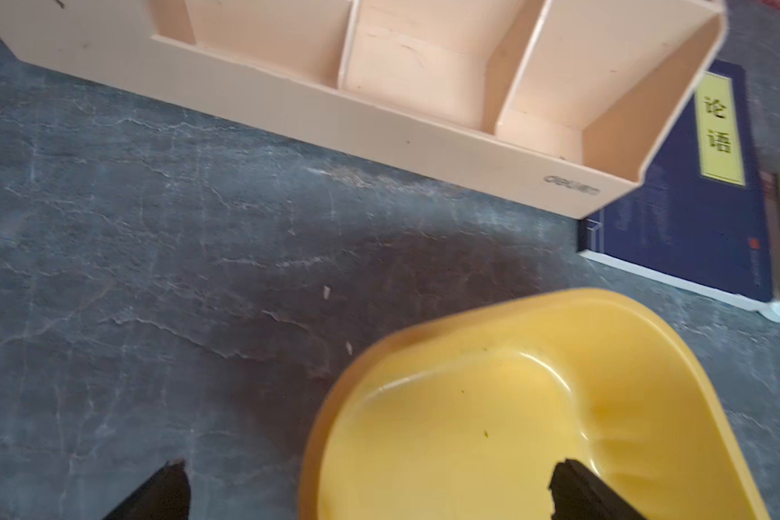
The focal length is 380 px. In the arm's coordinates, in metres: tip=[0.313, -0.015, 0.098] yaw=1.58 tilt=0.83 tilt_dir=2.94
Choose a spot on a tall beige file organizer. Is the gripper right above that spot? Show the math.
Tall beige file organizer: pixel (417, 49)
Where the gripper would land: (330, 448)
Gap right in the picture ≈ 0.039 m
Gap up in the picture ≈ 0.193 m
Picture right, in the arm's axes = (cos(yaw), sin(yaw)) = (cos(1.58), sin(1.58)) = (-0.009, 1.000)
Picture up, in the arm's axes = (-sin(yaw), cos(yaw)) = (-1.000, -0.009)
Move = gap right × picture right + gap up × picture up = 0.039 × (-0.009, 1.000) + 0.193 × (-1.000, -0.009) = (-0.193, 0.037) m
Goal = tip + move = (0.313, -0.015) + (-0.193, 0.037) = (0.120, 0.022) m
Length of the move = √((-0.193)² + 0.037²) = 0.197 m
Lined up (within 0.02 m)? 0.197 ≥ 0.02, so no
